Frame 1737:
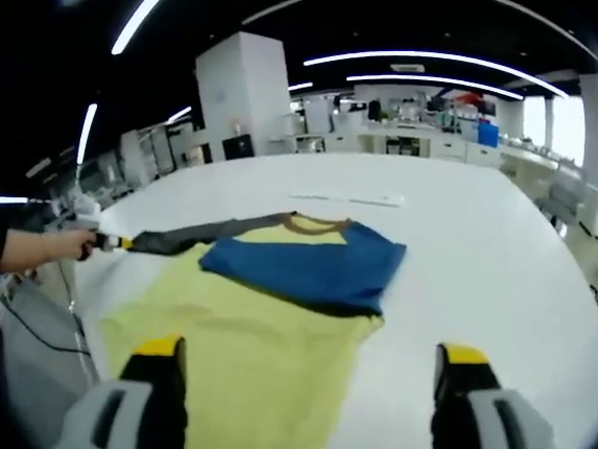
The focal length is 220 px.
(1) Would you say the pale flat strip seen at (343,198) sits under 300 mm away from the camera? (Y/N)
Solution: N.
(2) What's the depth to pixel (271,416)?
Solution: 127 mm.
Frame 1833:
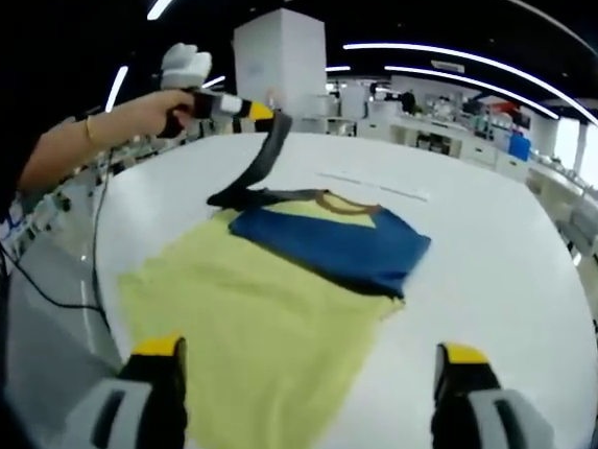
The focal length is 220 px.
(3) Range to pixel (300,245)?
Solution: 304 mm.
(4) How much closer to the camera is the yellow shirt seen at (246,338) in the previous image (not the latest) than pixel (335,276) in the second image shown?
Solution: 52 mm.
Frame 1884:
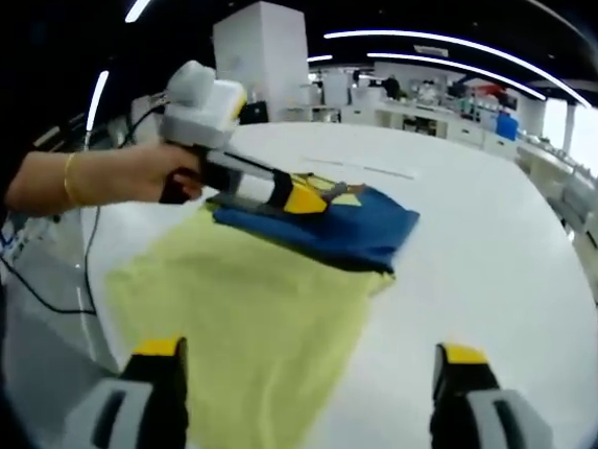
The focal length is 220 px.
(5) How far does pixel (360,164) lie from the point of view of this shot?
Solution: 506 mm.
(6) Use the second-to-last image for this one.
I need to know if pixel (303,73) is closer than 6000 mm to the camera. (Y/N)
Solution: Y.
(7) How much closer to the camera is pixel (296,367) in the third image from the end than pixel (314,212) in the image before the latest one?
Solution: 218 mm.
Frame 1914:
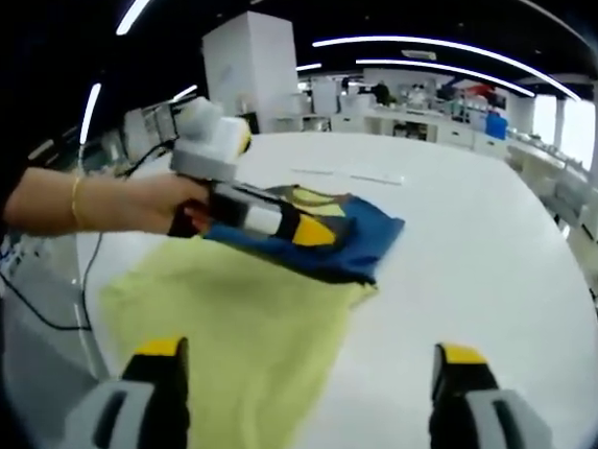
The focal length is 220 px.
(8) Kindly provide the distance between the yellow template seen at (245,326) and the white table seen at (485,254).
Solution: 329 mm.
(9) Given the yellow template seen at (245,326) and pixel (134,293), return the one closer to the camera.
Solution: The yellow template seen at (245,326).
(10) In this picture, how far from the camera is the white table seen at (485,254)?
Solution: 230 mm.
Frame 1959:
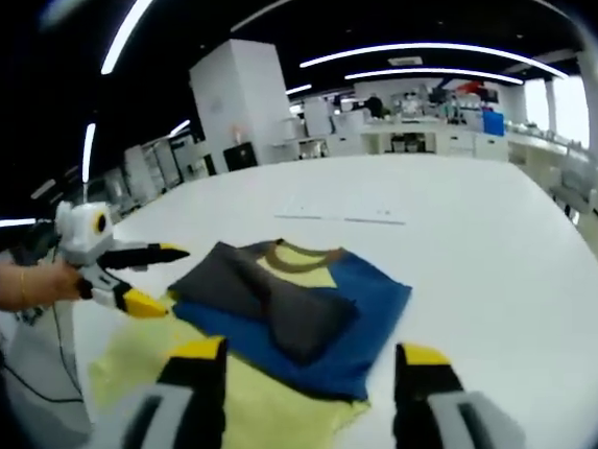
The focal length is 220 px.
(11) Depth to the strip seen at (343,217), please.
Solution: 431 mm.
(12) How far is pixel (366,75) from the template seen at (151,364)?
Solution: 6817 mm.
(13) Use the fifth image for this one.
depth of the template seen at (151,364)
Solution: 193 mm.
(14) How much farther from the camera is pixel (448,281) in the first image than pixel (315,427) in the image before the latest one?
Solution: 124 mm.
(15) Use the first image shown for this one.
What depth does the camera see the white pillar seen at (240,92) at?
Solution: 2706 mm.
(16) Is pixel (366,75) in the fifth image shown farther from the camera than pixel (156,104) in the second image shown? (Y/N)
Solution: Y.
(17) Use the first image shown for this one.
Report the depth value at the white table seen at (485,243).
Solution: 276 mm.
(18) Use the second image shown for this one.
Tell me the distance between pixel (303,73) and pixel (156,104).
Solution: 3398 mm.
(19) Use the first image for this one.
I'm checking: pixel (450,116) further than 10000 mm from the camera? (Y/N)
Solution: N.
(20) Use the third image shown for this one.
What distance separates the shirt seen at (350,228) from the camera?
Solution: 286 mm.
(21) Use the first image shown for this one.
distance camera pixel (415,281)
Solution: 245 mm.
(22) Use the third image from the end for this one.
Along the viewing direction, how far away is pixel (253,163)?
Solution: 197 mm.
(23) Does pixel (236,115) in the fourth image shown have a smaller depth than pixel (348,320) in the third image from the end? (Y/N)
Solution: N.
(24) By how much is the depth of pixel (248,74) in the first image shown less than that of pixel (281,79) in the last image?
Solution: 615 mm.
